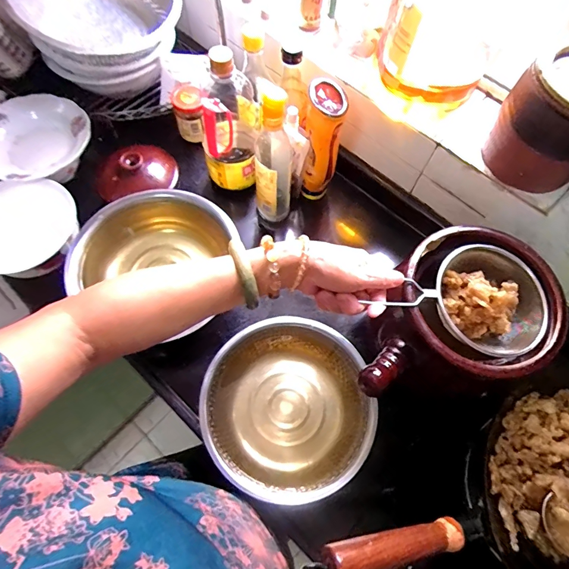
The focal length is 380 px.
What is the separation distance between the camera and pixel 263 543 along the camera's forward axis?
1.171 feet

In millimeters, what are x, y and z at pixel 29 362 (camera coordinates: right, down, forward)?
(-191, 58, 286)

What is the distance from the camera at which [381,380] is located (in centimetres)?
44.5

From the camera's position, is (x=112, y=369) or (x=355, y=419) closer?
(x=355, y=419)

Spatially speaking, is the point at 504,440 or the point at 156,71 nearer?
the point at 504,440

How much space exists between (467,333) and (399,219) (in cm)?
36.4

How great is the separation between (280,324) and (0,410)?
37.8 centimetres

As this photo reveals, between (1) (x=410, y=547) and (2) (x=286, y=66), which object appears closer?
(1) (x=410, y=547)

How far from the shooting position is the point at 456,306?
479 mm

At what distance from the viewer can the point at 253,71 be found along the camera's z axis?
0.672 metres

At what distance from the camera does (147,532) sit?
23.2 cm

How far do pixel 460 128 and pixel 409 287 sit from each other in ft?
1.025

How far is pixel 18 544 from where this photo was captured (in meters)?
0.192

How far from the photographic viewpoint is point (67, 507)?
0.718 ft

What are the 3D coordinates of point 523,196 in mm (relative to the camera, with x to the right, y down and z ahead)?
(353, -130, 564)

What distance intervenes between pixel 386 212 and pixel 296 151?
0.241 meters

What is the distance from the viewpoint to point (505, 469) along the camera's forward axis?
0.505 meters

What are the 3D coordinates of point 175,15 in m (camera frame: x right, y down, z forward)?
(-0.193, -0.476, 0.677)

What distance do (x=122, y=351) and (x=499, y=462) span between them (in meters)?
0.490

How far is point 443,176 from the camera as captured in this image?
24.91 inches

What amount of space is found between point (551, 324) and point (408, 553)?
29.8 centimetres

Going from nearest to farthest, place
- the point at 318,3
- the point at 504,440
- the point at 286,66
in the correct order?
the point at 504,440
the point at 286,66
the point at 318,3

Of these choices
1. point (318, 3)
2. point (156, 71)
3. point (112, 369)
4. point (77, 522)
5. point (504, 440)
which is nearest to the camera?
point (77, 522)
